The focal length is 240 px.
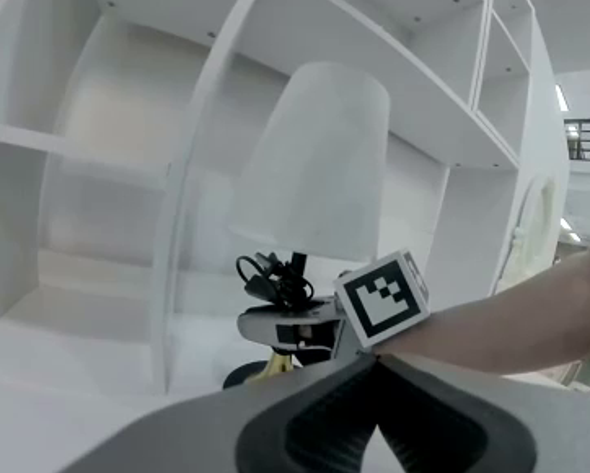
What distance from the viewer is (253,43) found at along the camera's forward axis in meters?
0.39

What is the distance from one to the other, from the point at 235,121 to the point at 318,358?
1.441 feet

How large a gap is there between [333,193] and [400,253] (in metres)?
0.08

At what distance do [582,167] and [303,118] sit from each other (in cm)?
466.2

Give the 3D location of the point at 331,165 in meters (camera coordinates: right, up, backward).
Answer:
(0.028, 0.058, -0.196)

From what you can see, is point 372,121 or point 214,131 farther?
point 214,131

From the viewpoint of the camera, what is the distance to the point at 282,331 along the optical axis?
0.24 m

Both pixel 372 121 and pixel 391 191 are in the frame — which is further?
pixel 391 191

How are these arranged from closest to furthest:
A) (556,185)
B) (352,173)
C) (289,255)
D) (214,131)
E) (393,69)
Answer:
(352,173) < (393,69) < (214,131) < (289,255) < (556,185)

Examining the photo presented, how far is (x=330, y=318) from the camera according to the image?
22.0cm

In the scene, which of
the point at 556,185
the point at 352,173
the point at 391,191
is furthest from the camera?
the point at 556,185

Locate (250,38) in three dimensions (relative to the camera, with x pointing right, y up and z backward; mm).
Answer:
(-98, 333, -374)

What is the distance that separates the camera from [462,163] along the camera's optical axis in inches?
23.56

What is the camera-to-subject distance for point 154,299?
0.25 metres

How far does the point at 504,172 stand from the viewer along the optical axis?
49.7 centimetres

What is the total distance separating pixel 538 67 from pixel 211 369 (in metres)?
2.05

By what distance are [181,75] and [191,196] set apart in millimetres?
219

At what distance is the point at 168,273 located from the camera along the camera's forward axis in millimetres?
268

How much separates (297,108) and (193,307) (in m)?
0.42

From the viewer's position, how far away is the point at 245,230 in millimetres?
209

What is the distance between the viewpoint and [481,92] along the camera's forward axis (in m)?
0.56

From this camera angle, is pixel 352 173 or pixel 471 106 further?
pixel 471 106

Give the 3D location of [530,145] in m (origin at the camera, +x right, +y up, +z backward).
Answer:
(1.249, 0.535, -0.898)
